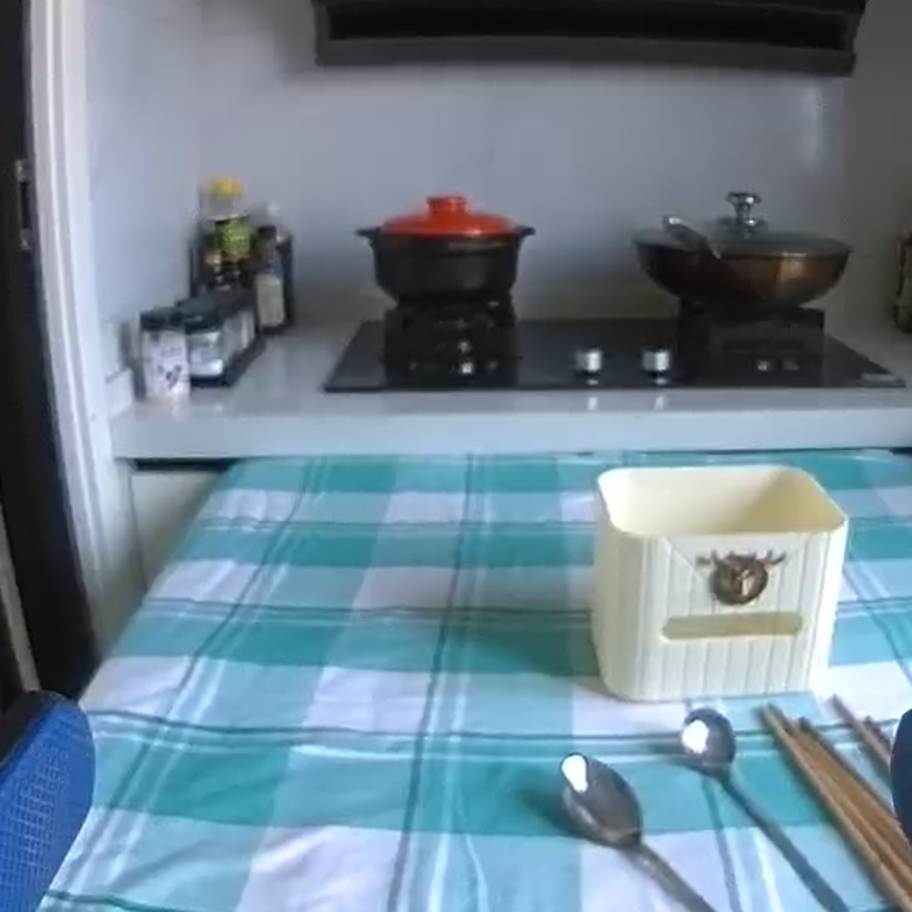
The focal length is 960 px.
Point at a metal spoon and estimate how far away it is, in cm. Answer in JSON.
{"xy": [602, 807], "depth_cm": 49.1}
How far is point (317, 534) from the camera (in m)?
0.89
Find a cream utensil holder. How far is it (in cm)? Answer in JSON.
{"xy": [713, 597], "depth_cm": 59.2}
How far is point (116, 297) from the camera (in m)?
1.10
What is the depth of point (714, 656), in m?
0.61
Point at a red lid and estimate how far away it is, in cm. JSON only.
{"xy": [447, 214], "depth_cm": 128.2}
